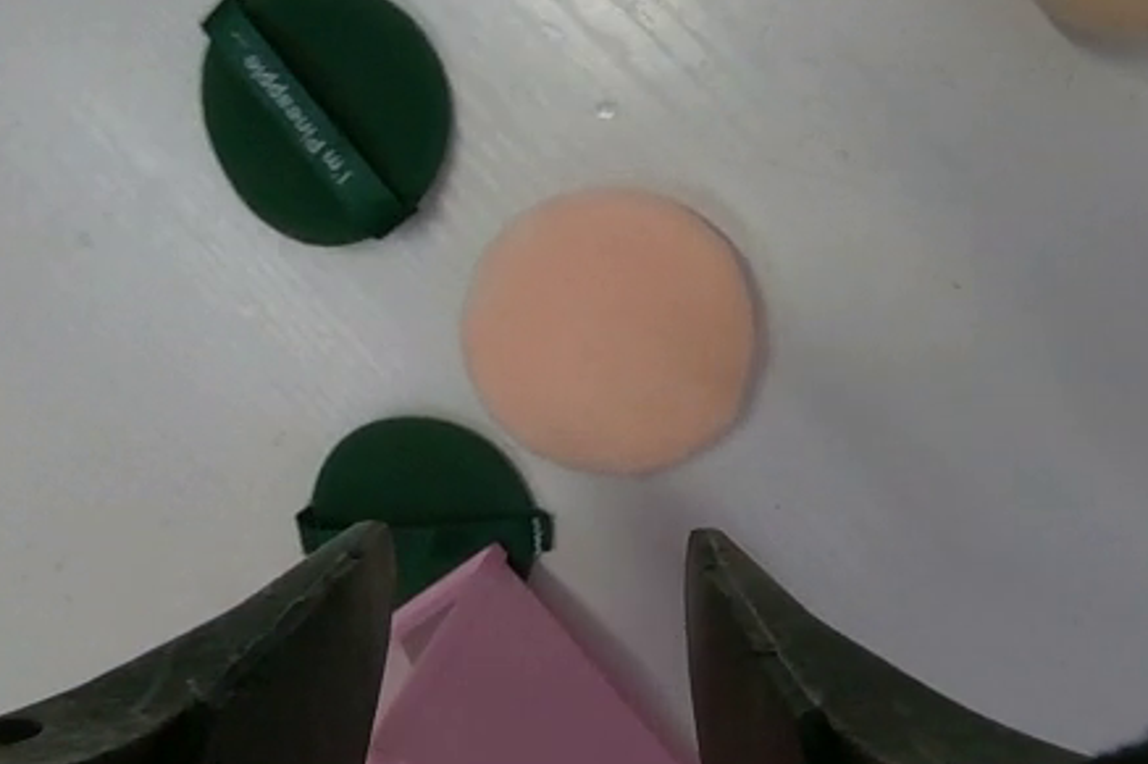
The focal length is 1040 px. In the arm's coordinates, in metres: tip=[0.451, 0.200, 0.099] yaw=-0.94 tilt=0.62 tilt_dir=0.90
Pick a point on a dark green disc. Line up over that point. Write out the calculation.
Dark green disc: pixel (421, 476)
Going straight down, the gripper lands at: (615, 415)
Gap right in the image ~ -0.043 m
Gap up in the image ~ -0.017 m
Image right, in the arm's axes = (cos(yaw), sin(yaw)) = (cos(-0.94), sin(-0.94)) = (0.590, -0.808)
Image up, in the arm's axes = (-sin(yaw), cos(yaw)) = (0.808, 0.590)
Move = gap right * image right + gap up * image up = -0.043 * (0.590, -0.808) + (-0.017) * (0.808, 0.590) = (-0.039, 0.025) m
Goal = tip + move = (0.451, 0.200) + (-0.039, 0.025) = (0.412, 0.225) m
Distance to move = sqrt((-0.039)**2 + 0.025**2) = 0.046 m
Lined up to begin with (within 0.02 m)? 0.046 >= 0.02, so no
